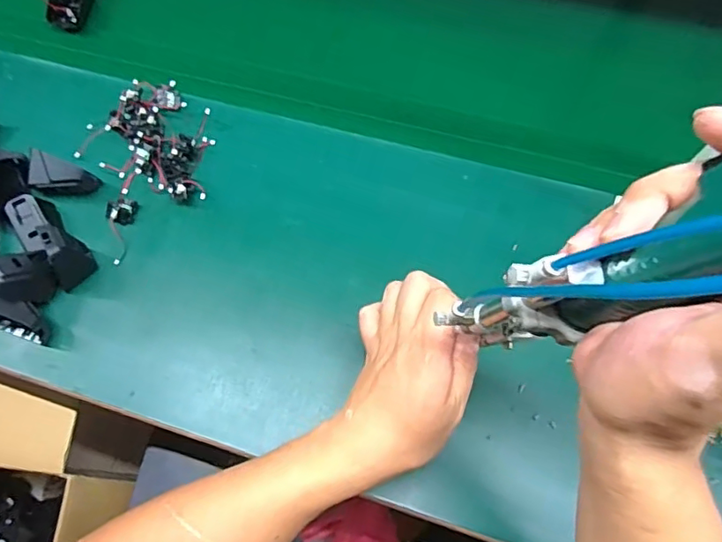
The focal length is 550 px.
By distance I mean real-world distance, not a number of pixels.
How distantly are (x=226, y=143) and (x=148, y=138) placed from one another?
3.21 inches

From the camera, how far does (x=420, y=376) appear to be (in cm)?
36.5

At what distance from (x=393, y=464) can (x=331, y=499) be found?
0.159ft

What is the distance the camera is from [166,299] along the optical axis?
529 mm

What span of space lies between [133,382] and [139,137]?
25.8cm

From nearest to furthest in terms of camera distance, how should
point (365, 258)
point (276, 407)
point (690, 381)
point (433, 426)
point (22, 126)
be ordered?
point (690, 381) → point (433, 426) → point (276, 407) → point (365, 258) → point (22, 126)

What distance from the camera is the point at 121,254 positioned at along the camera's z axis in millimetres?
546

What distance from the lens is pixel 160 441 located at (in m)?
0.681

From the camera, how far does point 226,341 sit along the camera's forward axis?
517mm

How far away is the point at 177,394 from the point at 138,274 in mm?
131

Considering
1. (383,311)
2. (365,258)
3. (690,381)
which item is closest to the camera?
(690,381)

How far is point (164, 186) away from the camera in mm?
565

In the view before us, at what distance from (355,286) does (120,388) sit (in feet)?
0.797

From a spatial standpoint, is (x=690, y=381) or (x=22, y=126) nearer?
(x=690, y=381)

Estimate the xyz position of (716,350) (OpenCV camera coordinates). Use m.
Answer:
(0.108, 0.024, 0.178)

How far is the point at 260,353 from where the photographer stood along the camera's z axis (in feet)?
1.689

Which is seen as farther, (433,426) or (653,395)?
(433,426)

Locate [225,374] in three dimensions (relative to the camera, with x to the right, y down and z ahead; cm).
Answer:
(-12.8, 9.7, 50.6)

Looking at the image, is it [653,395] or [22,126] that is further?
[22,126]

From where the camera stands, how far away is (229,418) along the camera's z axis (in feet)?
1.605

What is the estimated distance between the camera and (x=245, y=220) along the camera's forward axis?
56.4 centimetres

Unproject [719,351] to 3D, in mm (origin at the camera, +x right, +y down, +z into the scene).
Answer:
(108, 25, 178)

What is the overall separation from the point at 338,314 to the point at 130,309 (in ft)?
0.679
